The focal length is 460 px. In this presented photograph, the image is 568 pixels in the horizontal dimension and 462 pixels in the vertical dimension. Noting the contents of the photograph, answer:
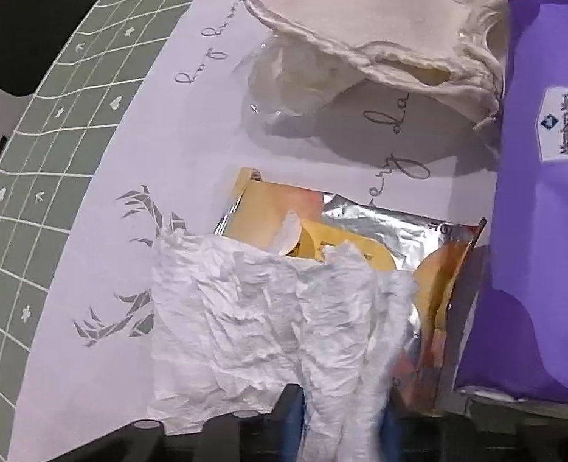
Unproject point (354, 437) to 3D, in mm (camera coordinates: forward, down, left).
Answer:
(118, 58, -19)

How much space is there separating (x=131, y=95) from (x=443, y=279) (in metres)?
0.29

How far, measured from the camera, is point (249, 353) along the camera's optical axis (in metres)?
0.16

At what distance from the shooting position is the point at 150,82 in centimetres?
34.6

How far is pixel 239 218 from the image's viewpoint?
0.21 meters

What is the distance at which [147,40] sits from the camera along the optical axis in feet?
1.25

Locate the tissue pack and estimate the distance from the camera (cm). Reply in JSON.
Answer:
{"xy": [559, 221], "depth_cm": 9.4}

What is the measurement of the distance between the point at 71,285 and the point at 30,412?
0.314ft

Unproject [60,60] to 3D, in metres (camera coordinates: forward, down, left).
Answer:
(0.469, -0.206, 0.267)

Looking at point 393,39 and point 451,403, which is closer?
point 451,403

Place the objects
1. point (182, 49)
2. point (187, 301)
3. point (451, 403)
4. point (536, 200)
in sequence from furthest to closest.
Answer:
point (182, 49) → point (187, 301) → point (451, 403) → point (536, 200)

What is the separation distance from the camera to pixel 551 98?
0.11m

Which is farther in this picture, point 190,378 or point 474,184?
point 474,184

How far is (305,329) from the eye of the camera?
14.1 cm

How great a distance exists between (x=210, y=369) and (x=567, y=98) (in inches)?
5.88

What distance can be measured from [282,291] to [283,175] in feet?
0.34

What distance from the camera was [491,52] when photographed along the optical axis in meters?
0.20

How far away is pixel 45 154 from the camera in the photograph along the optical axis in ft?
1.26
